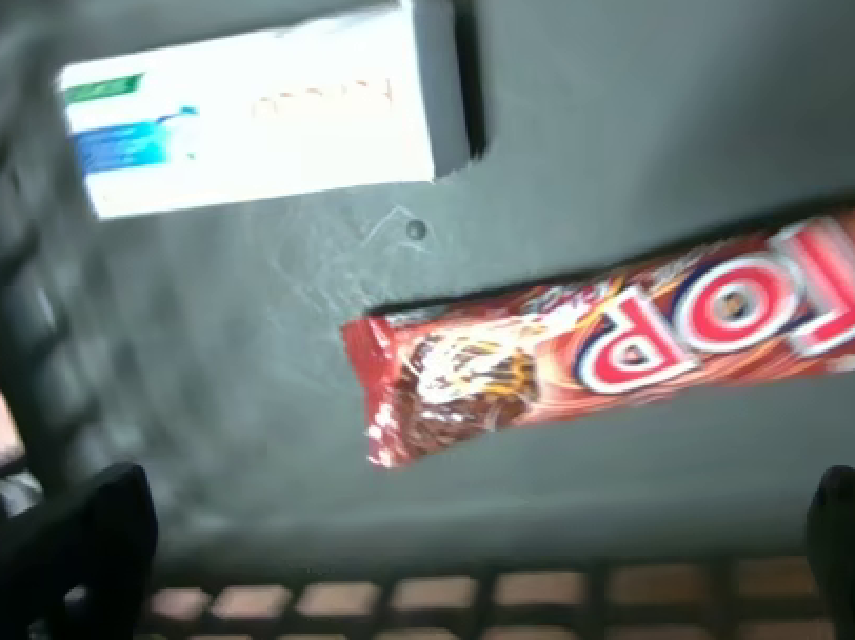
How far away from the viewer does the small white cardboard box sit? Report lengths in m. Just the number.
0.191
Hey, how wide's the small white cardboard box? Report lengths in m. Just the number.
0.046
